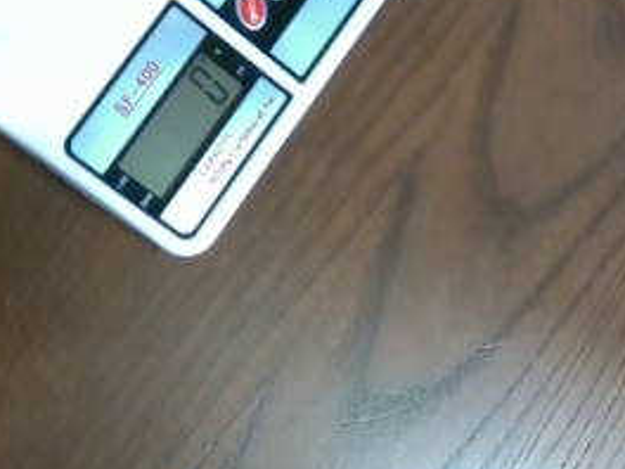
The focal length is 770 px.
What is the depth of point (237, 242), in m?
0.294
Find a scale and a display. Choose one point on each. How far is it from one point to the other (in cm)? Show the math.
Scale: pixel (145, 46), depth ≈ 27.1 cm
Display: pixel (197, 103), depth ≈ 27.6 cm
Difference across the image ≈ 2.6 cm
Depth difference = 27.6 − 27.1 = 0.5 cm
Total distance = √(difference across the image² + depth difference²) = √(2.6² + 0.5²) = 2.6 cm
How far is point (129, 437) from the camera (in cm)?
28.5
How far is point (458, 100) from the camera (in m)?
0.309
